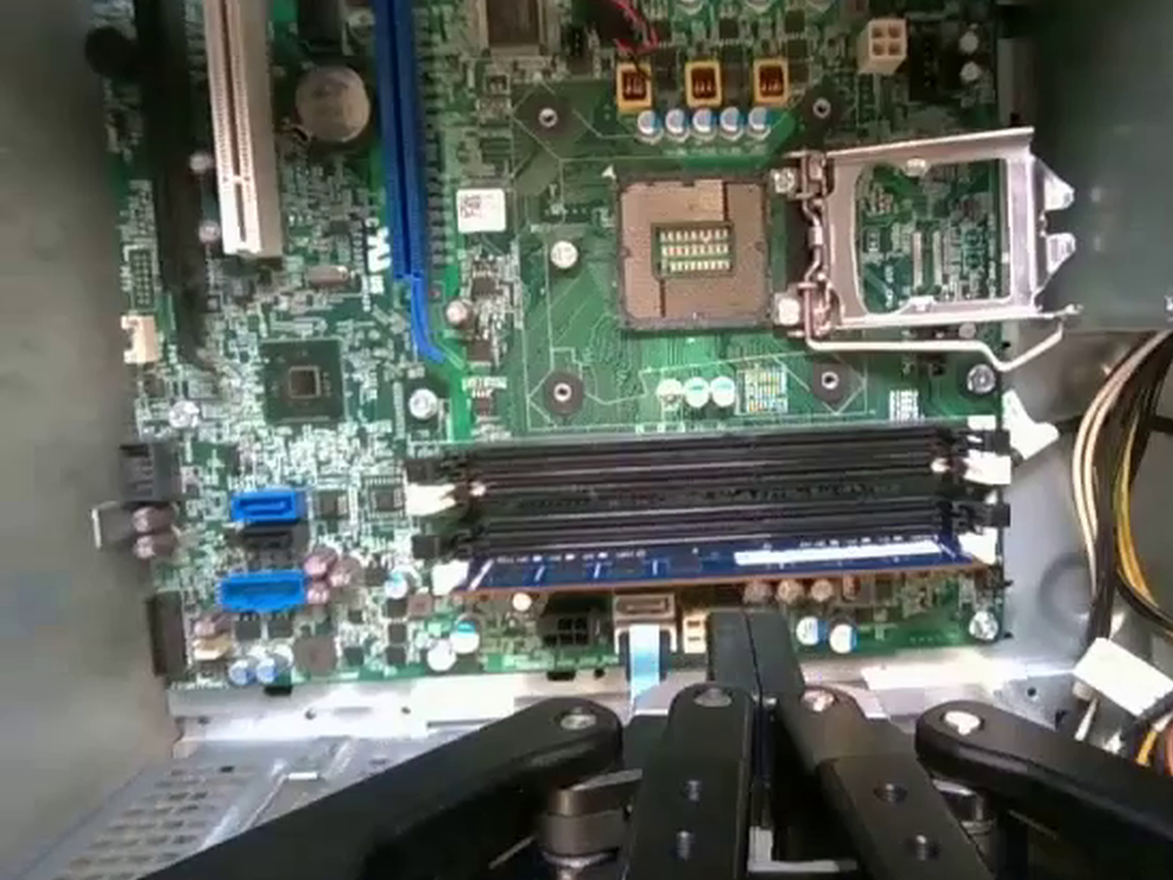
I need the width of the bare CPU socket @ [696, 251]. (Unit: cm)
4.0 cm
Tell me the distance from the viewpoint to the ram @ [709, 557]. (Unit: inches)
8.9 in
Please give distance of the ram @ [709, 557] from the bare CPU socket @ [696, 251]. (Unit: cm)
8.4 cm
